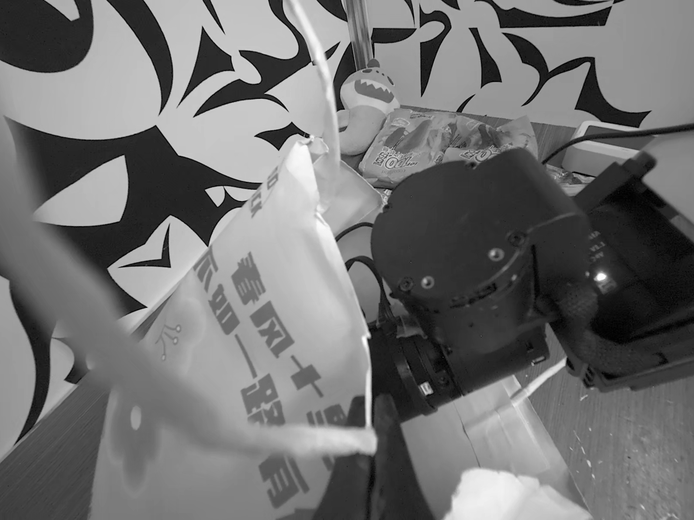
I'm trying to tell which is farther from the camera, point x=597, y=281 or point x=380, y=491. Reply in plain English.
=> Point x=597, y=281, I'd say.
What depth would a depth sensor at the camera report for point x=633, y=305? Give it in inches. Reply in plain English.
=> The depth is 4 inches.
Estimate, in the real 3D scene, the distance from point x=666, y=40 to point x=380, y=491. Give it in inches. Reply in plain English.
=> It's about 27 inches.
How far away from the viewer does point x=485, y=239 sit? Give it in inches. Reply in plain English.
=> Maybe 4 inches.
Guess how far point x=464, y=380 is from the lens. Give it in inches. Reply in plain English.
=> Estimated at 6 inches.
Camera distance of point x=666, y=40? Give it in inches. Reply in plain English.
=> I'd say 16 inches.
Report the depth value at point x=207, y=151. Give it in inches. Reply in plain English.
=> It's about 19 inches away.
